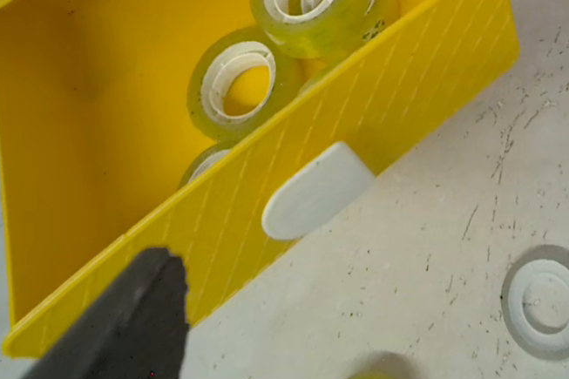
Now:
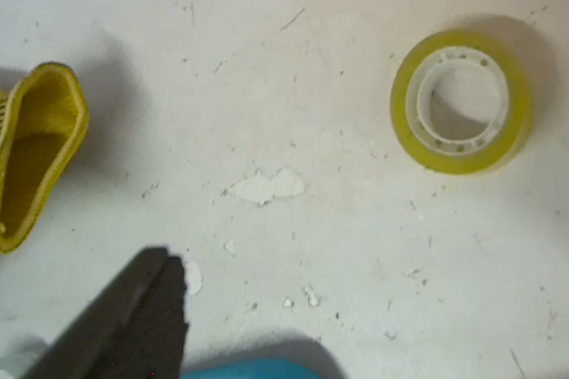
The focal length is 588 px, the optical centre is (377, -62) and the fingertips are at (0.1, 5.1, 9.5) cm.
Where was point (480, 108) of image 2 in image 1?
out of view
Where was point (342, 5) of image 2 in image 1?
[280, 367]
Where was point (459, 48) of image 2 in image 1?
out of view
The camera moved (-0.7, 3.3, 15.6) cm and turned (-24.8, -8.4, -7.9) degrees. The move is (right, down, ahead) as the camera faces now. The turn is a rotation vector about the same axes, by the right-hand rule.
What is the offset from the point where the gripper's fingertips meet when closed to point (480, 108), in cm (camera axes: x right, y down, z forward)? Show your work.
In image 1: out of view, so can't triangulate
Depth ≈ 21.2 cm
Right of the camera ≈ 3.7 cm
Down from the camera ≈ 5.7 cm
From the fingertips = (right, down, depth) − fingertips = (3.7, 5.7, 21.2) − (0.1, 5.1, 9.5) = (3.6, 0.6, 11.7) cm
Between the fingers? no
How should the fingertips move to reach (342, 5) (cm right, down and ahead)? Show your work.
In image 1: (280, 367)
Lens distortion: small, but non-square pixels can throw off triangulation
Depth ≈ 24.8 cm
Right of the camera ≈ -1.5 cm
Down from the camera ≈ 2.6 cm
From the fingertips = (right, down, depth) − fingertips = (-1.5, 2.6, 24.8) − (0.1, 5.1, 9.5) = (-1.6, -2.5, 15.3) cm
Between the fingers? no
